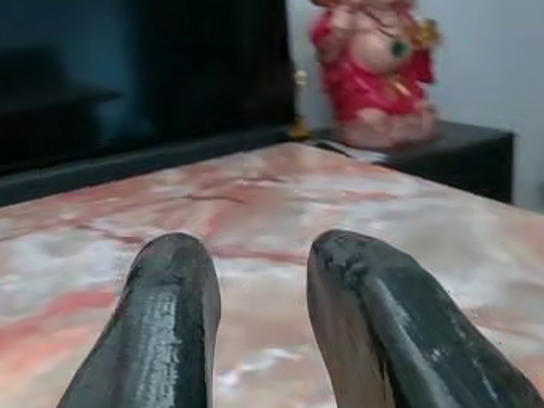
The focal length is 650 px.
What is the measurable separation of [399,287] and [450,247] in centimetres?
52.1

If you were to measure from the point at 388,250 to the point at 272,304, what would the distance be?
16.44 inches

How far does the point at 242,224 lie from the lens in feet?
2.231

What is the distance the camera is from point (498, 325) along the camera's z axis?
1.476ft

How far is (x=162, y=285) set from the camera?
0.079 m

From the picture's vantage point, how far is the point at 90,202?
82.9 cm

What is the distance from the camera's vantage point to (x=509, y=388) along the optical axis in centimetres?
6.8

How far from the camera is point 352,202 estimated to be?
72.5 centimetres

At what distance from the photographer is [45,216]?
0.791 metres

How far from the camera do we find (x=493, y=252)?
0.563 metres

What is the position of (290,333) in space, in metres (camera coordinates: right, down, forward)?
(0.012, 0.093, 0.457)

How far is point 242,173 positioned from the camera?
0.890 m

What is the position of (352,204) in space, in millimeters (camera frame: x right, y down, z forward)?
(87, 1, 719)

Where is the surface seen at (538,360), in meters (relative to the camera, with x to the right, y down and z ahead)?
(0.161, 0.096, 0.410)

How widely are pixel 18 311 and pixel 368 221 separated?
0.347 m

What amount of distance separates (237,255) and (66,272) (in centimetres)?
16.5

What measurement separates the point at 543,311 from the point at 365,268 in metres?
0.424
